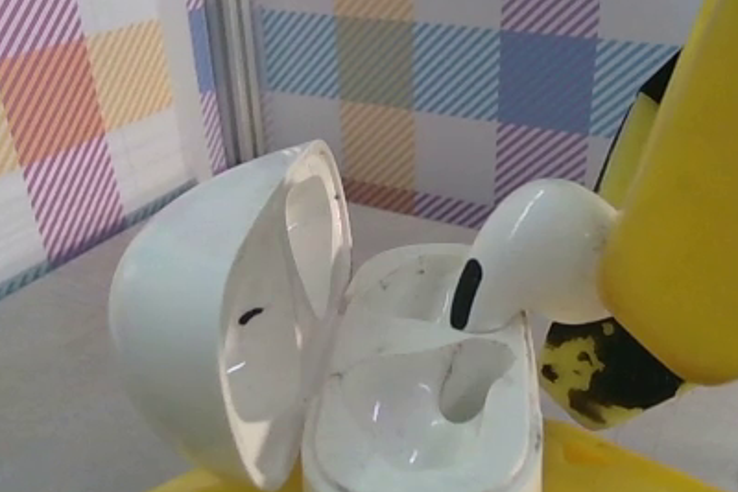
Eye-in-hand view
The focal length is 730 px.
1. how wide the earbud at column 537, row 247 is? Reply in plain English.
0.013 m
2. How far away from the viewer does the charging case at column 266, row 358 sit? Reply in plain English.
Estimated at 0.065 m.
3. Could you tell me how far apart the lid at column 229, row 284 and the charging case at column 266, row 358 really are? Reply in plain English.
Roughly 0.011 m.
